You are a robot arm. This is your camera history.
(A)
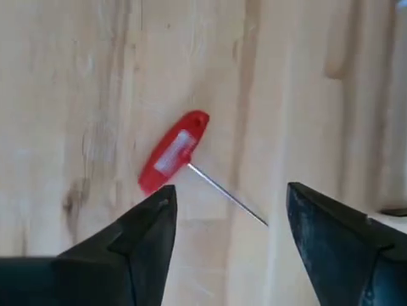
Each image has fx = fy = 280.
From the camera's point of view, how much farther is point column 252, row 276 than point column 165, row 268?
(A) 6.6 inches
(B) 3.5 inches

(A) 6.6 inches

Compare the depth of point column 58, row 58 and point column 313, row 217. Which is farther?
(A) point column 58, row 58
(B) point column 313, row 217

(A) point column 58, row 58

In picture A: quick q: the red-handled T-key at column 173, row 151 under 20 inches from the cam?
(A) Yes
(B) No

(A) Yes

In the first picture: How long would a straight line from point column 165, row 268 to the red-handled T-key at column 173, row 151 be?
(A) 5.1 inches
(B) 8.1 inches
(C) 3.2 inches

(A) 5.1 inches

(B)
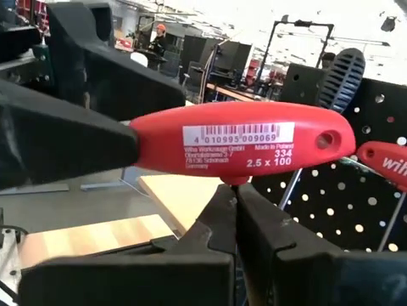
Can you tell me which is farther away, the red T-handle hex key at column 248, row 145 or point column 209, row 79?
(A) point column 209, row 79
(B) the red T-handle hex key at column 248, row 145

(A) point column 209, row 79

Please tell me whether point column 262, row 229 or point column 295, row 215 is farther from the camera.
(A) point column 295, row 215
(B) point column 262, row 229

(A) point column 295, row 215

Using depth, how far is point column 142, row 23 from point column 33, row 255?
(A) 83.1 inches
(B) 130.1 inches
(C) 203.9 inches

(C) 203.9 inches

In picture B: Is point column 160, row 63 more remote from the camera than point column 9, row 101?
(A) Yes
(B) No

(A) Yes

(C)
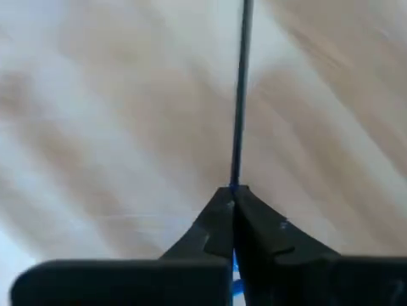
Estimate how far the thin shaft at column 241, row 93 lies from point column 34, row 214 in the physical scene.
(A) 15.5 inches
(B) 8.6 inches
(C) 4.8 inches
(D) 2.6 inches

(C) 4.8 inches

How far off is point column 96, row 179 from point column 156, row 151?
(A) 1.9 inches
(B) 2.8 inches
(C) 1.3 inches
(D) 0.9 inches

(C) 1.3 inches

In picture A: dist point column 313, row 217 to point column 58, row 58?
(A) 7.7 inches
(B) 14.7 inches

(A) 7.7 inches

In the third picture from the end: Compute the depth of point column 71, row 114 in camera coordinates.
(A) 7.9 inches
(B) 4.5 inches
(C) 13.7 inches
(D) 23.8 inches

(A) 7.9 inches

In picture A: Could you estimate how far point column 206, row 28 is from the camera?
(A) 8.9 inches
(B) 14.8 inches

(A) 8.9 inches

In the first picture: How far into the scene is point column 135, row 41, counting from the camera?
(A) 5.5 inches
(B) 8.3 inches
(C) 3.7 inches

(B) 8.3 inches

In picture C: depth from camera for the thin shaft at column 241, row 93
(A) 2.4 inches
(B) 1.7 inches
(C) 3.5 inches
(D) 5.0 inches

(D) 5.0 inches

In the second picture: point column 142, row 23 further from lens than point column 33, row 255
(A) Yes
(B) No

(A) Yes

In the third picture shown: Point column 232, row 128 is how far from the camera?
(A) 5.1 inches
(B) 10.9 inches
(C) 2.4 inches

(A) 5.1 inches

